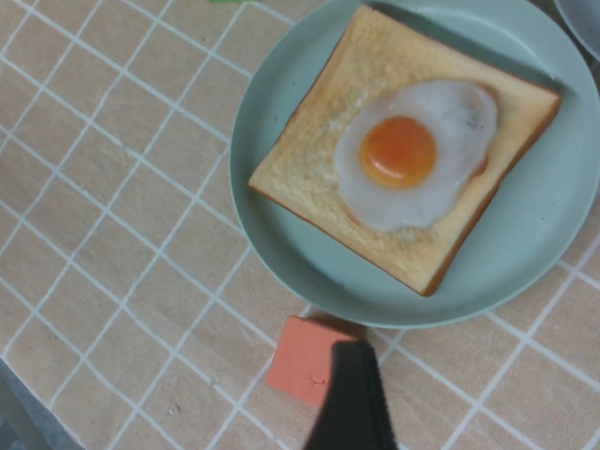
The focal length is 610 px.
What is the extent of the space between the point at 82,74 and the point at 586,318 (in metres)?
0.33

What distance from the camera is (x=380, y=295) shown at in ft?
1.06

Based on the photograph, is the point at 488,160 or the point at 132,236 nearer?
the point at 488,160

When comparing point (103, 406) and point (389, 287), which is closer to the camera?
point (389, 287)

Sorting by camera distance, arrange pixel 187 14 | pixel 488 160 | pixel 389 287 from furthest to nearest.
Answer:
pixel 187 14 > pixel 389 287 > pixel 488 160

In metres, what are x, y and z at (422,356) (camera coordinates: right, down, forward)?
(0.062, 0.067, 0.315)

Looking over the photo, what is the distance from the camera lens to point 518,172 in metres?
0.32

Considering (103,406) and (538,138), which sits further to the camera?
(103,406)

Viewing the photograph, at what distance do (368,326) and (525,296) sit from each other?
7.8 cm

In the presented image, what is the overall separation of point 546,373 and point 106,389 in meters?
0.24

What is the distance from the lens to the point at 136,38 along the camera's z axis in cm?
40.0

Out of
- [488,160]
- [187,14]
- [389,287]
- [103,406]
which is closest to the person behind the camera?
[488,160]

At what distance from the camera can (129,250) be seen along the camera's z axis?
0.37 metres

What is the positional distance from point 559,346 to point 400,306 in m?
0.07

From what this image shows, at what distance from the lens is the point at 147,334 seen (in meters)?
0.36

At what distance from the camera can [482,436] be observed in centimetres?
30.0

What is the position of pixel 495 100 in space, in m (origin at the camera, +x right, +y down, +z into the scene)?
(0.089, -0.057, 0.291)

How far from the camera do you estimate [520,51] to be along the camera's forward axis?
325 mm

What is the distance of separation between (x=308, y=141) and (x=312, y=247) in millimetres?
59

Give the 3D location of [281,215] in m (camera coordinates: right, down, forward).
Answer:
(-0.011, -0.005, 0.346)

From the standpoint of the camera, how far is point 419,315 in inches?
12.19

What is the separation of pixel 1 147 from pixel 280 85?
0.673ft

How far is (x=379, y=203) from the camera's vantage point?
29.8cm
